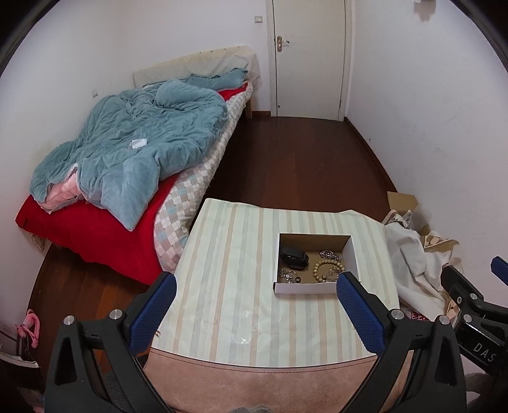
Would you say the shallow cardboard box at <305, 288> or the closed door at <310, 57> is farther from the camera?
Answer:
the closed door
How wide is the black case at <294, 256>, for grasping purposes?
Answer:
around 6.6 cm
Between the shallow cardboard box at <305, 288> and the black case at <294, 256>, how far is it?
Answer:
around 7.7 cm
how far apart the striped table at <229, 286> and the closed door at <310, 57>
Answer:
around 235.3 cm
